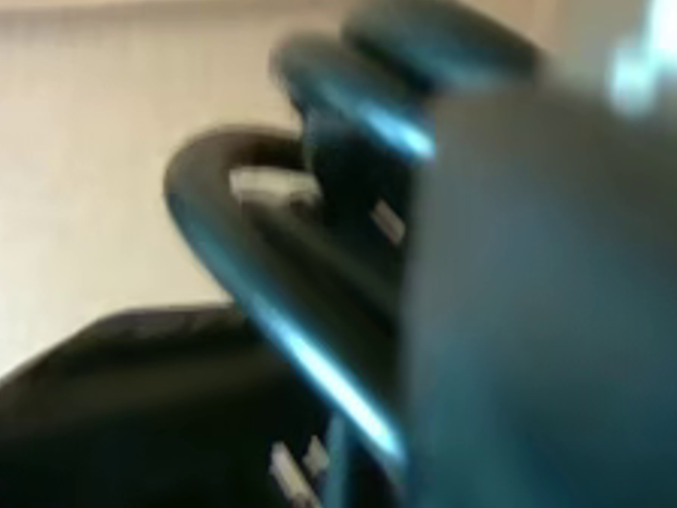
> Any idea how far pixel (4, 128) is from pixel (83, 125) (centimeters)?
7.4 cm.
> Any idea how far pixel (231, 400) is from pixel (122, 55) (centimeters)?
101.3 cm.
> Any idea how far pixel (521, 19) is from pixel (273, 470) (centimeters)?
71.6 cm.
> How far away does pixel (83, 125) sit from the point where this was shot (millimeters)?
1076 mm.
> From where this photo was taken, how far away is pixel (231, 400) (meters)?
0.117 m.
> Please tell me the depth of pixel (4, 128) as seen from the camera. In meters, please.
1.067 m.
